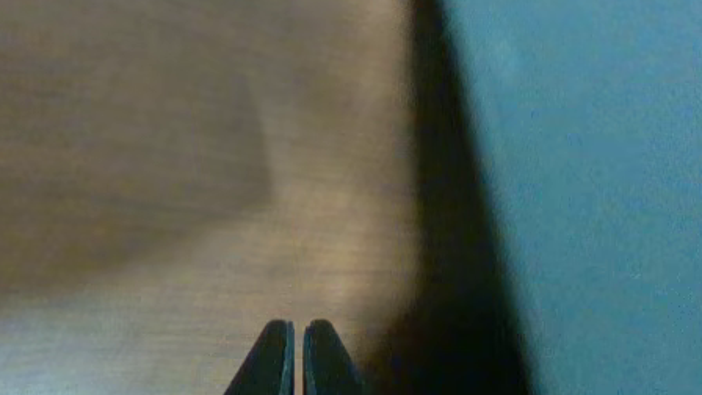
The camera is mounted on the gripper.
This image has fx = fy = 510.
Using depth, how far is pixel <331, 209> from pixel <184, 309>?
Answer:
about 4.5 cm
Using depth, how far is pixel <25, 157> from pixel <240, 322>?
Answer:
about 6.2 cm
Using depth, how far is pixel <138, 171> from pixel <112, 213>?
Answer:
about 1.0 cm
